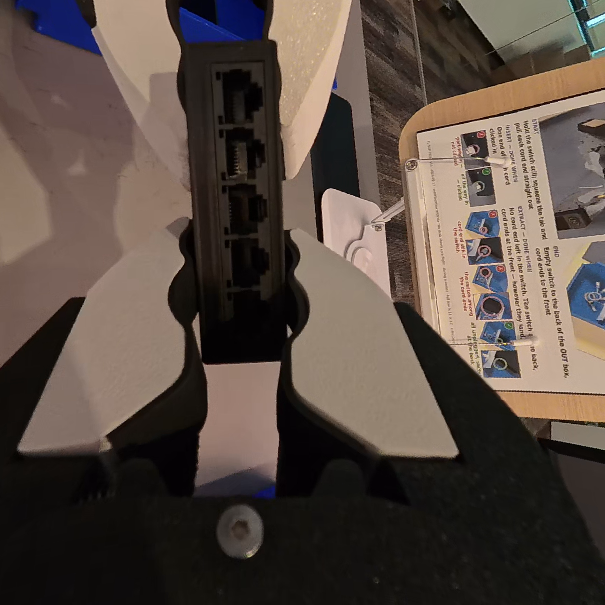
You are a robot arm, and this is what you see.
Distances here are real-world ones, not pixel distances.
pixel (41, 337) / pixel (211, 170) distance: 0.056 metres
depth of pixel (34, 212): 0.264 metres
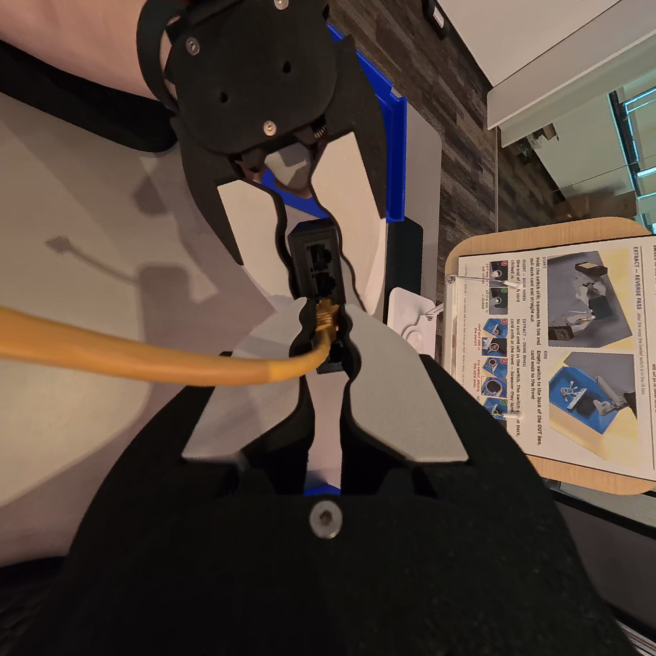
pixel (121, 448) / pixel (636, 637) distance: 1.295 metres
depth of pixel (174, 151): 0.330 metres
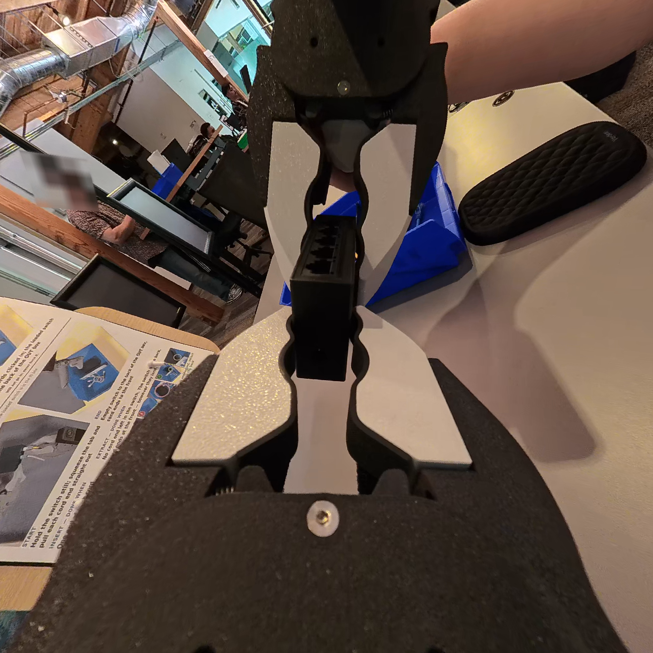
pixel (612, 31) / pixel (464, 0) distance: 1.405 metres
depth of pixel (518, 293): 0.316 metres
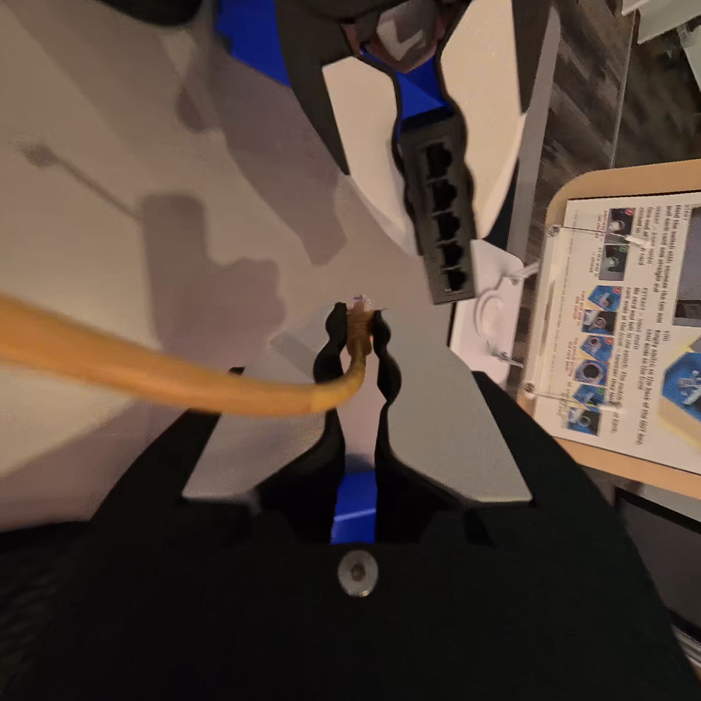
pixel (111, 426) / pixel (159, 204) distance: 0.196 metres
depth of pixel (159, 204): 0.292 metres
